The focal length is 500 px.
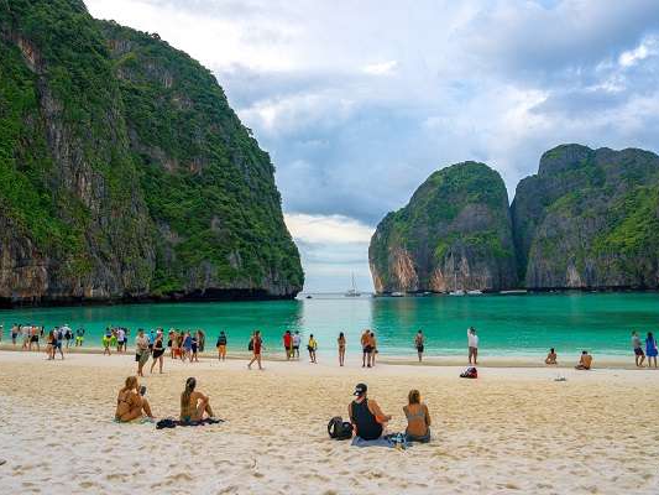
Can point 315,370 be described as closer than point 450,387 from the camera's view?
No

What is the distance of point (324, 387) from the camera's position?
16.3 m

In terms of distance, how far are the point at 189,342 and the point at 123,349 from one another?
27.0 ft

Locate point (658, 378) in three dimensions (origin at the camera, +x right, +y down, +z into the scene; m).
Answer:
(12.16, 4.82, 18.72)

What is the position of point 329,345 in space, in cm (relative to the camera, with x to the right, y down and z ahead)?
(-1, 697, 3572)

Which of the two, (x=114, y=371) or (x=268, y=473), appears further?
(x=114, y=371)

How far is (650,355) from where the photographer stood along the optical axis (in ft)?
73.0

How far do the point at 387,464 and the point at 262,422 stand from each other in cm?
397

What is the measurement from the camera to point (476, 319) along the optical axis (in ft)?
193

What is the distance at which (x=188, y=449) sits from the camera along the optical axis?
324 inches

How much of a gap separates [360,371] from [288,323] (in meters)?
35.4

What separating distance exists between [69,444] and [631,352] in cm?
2947

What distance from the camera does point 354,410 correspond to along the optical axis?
9.16 metres

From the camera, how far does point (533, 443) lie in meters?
8.76

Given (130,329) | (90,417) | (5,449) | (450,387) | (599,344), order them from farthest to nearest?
1. (130,329)
2. (599,344)
3. (450,387)
4. (90,417)
5. (5,449)

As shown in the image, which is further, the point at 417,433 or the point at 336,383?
the point at 336,383

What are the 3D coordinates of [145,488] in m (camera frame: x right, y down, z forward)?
(-2.31, 3.02, 6.31)

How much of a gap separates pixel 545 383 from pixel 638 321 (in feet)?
130

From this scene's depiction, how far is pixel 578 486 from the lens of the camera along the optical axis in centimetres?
639

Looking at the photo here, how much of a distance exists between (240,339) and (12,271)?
5628cm

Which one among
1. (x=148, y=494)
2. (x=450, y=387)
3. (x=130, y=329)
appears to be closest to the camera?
(x=148, y=494)

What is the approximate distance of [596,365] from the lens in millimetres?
23376

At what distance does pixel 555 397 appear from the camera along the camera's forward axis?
1413cm
